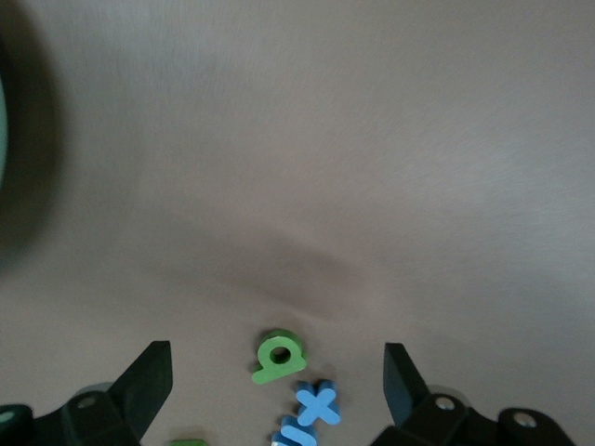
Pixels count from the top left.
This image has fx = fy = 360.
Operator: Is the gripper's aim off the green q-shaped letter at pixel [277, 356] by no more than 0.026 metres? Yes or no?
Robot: Yes
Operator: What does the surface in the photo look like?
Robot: It is a plain, smooth greyish-beige surface with soft shadows and a faint sheen.
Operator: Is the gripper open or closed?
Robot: It is open.
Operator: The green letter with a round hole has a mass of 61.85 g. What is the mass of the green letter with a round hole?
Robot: The green letter with a round hole has a mass of 61.85 g.
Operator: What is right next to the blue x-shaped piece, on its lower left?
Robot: Another blue piece is right next to it, partly cut off by the bottom of the photo.
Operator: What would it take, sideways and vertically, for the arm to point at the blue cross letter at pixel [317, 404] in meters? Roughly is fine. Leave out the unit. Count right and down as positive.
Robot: (0.02, 0.04)
